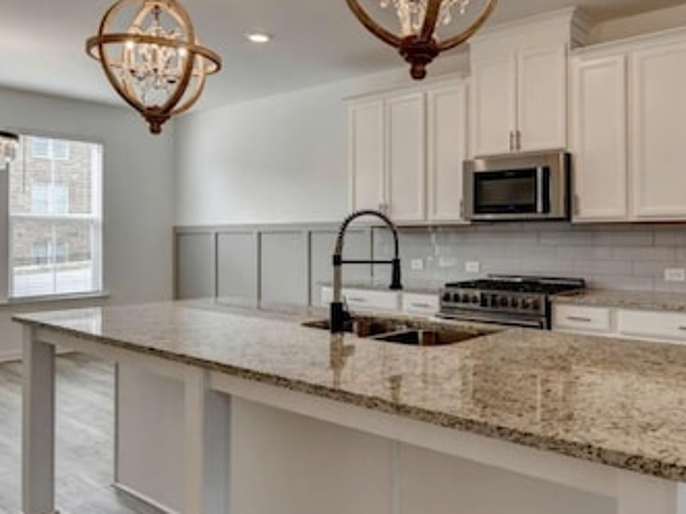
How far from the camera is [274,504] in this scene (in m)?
2.36

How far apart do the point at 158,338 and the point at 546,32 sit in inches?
114

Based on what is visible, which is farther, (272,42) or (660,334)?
(272,42)

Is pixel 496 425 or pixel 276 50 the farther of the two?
pixel 276 50

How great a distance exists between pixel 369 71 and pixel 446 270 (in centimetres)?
187

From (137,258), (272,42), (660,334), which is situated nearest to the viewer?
(660,334)

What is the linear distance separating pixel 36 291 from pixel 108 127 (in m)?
1.86

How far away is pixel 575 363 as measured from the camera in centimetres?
165

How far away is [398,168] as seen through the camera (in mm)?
4504

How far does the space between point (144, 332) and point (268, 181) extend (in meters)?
4.08

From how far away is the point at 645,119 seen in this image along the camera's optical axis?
3.22m

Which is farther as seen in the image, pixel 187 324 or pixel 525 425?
pixel 187 324

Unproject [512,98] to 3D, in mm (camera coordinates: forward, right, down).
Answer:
(3766, 1122, -1045)

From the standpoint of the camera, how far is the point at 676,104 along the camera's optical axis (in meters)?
3.09

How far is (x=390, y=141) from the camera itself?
4.54m

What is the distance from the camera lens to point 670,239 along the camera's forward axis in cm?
343

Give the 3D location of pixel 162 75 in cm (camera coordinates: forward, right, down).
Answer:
(274, -78, -81)

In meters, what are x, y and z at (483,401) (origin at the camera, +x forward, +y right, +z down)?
(1.31, 0.31, 0.31)

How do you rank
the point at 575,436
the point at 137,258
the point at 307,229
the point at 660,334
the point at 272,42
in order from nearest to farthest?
the point at 575,436
the point at 660,334
the point at 272,42
the point at 307,229
the point at 137,258

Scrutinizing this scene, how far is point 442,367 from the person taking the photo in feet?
5.33

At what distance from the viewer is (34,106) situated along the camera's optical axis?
20.9 ft

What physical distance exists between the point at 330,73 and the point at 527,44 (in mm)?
2061

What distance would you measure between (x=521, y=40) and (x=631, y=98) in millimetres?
841
